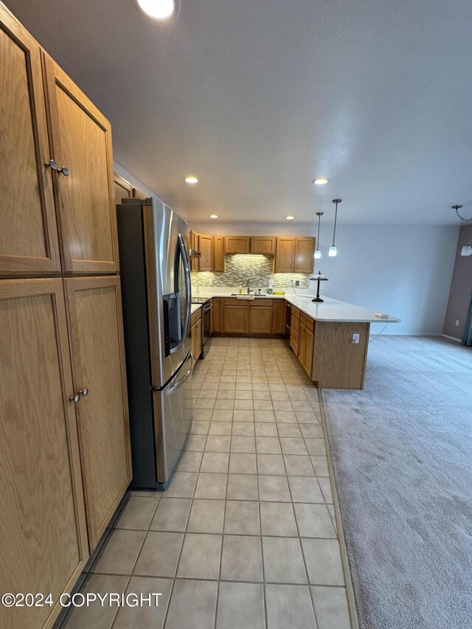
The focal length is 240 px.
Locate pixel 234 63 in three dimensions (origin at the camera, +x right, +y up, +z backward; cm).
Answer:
(-1, 130, -125)

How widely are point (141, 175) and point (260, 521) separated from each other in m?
3.44

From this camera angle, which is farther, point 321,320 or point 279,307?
point 279,307

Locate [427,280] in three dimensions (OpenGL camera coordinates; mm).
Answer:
(4442, 787, -5609)

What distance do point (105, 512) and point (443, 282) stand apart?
284 inches

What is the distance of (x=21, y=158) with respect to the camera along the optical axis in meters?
0.72

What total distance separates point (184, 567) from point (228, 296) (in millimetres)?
4378

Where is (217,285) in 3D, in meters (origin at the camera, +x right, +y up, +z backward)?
(-0.44, 0.69, -5.82)

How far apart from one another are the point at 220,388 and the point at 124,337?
72.0 inches

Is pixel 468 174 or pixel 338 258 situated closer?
pixel 468 174

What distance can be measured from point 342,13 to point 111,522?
2.71m

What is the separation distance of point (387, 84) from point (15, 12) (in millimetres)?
1830

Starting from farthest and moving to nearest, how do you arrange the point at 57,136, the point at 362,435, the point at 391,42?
the point at 362,435
the point at 391,42
the point at 57,136

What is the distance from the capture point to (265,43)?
3.71ft

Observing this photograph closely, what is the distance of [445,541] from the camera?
1289 mm

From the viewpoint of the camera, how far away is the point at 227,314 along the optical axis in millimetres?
5250

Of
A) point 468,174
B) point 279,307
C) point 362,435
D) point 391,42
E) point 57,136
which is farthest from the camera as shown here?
point 279,307

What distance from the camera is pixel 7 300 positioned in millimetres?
681

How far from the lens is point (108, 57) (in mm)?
1247

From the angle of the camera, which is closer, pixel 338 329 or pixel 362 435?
pixel 362 435

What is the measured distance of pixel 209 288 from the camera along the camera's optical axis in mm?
5785

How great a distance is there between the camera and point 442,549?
125 centimetres

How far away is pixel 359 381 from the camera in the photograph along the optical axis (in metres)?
2.96
